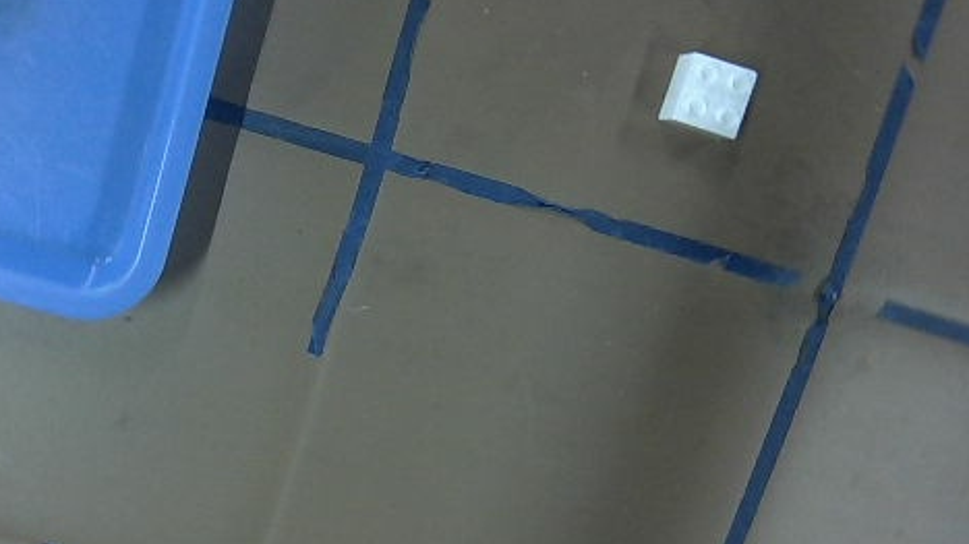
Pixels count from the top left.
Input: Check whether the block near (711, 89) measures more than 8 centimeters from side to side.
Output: no
